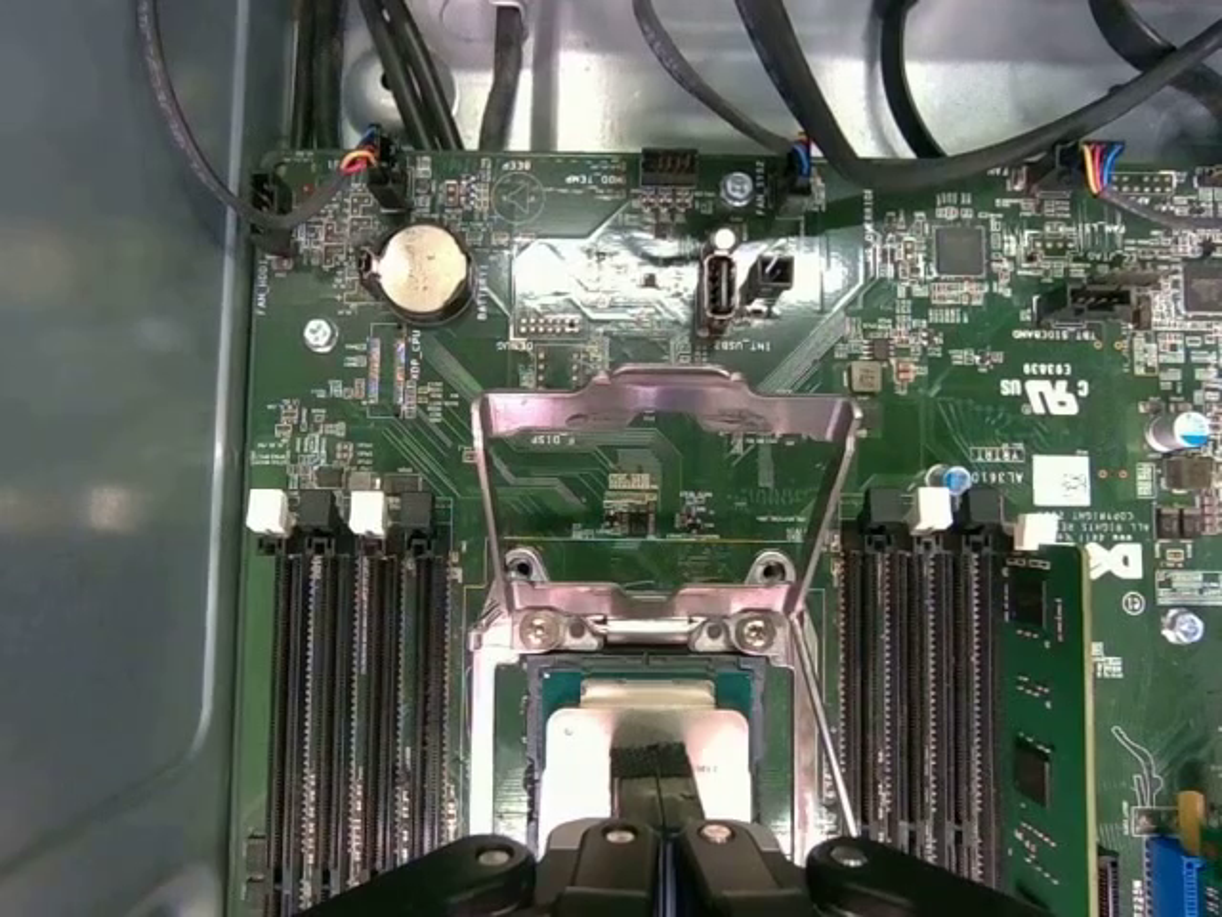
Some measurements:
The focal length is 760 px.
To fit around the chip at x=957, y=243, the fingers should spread 0.012 m.
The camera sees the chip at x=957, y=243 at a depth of 0.174 m.
